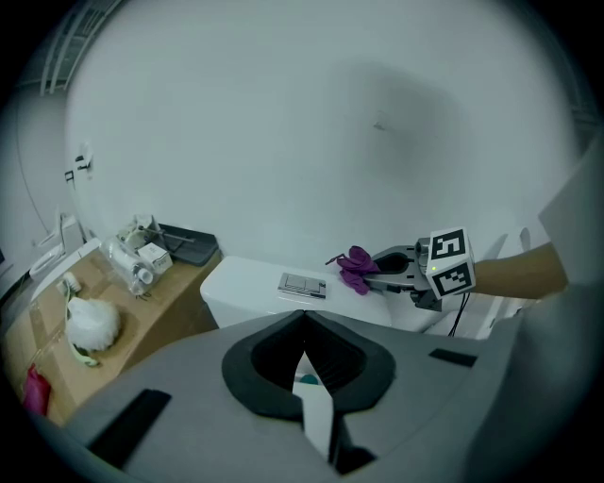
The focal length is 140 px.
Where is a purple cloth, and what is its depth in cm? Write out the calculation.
Position in the image: (360, 264)
Endpoints: (343, 280), (369, 254)
Size in the image = sqrt((369 - 343)^2 + (280 - 254)^2) = 37 px
Physical size: about 7.3 cm
Depth = focal length * physical size / size in the image = 140 * 7.3 / 37 = 27.6 cm
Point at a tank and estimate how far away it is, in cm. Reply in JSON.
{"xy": [242, 291], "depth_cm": 24.3}
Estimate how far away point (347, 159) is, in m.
0.29
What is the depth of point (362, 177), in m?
0.30
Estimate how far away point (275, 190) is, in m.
0.34
